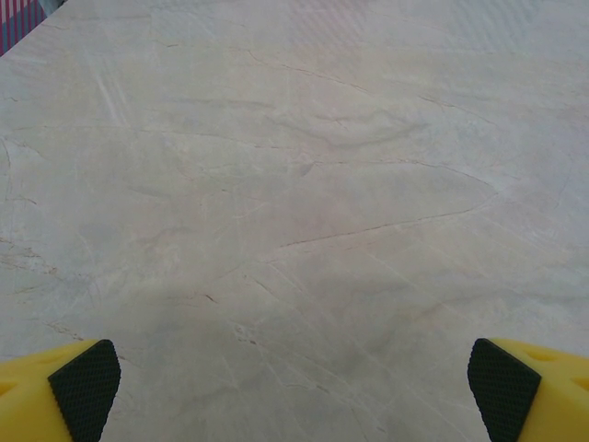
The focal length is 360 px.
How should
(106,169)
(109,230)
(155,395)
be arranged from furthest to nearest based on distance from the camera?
(106,169) > (109,230) > (155,395)

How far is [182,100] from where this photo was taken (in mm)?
246

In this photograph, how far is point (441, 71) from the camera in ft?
0.853

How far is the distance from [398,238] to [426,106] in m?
0.111

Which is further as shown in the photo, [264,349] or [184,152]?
[184,152]

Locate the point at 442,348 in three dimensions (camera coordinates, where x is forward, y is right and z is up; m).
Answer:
(0.142, 0.061, -0.050)

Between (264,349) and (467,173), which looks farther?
(467,173)

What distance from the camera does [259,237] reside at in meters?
0.177

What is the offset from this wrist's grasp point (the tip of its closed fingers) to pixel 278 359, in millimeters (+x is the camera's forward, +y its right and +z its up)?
(49, -5, -19)

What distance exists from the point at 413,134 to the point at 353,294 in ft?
0.376

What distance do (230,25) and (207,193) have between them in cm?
19.4

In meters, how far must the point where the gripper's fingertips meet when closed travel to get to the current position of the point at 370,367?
0.059

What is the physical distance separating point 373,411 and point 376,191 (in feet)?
0.348

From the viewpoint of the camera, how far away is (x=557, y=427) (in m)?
0.064

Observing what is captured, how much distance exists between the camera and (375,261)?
167mm

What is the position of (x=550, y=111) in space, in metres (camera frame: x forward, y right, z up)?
(0.230, 0.168, 0.071)

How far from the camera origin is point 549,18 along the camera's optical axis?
11.93 inches

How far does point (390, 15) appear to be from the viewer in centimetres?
31.5

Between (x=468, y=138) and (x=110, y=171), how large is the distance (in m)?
0.212

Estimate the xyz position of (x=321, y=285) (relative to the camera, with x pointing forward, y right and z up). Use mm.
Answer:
(160, 14, -28)

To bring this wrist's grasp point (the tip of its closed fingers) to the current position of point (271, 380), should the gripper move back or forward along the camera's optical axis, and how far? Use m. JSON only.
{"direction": "forward", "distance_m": 0.044}

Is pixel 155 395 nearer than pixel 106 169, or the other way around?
pixel 155 395

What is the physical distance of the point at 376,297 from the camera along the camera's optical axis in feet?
0.511

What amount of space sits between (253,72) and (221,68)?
2.5 cm

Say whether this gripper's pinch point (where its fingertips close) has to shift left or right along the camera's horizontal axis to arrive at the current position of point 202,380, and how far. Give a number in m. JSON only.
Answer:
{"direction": "left", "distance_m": 0.034}

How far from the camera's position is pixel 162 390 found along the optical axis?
0.444ft

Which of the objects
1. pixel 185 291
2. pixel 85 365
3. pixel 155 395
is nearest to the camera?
pixel 85 365
